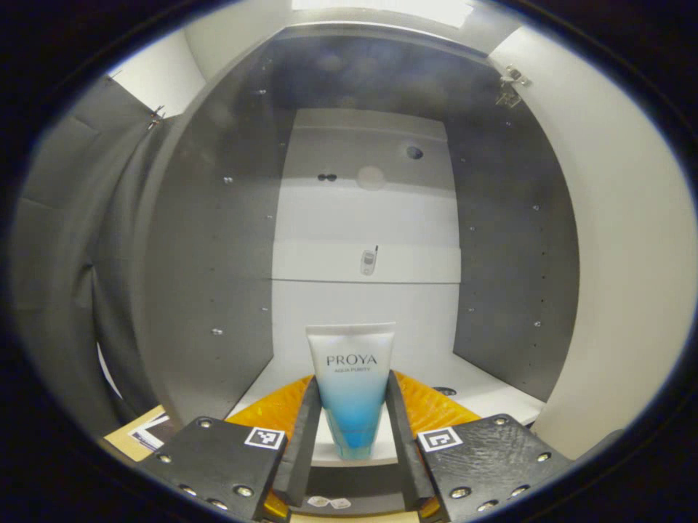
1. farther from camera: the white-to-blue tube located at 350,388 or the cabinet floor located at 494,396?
The cabinet floor, it's more distant.
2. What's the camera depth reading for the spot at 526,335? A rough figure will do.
Close to 23 centimeters.
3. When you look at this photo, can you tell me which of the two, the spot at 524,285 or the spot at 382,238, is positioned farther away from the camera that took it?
The spot at 382,238 is further.
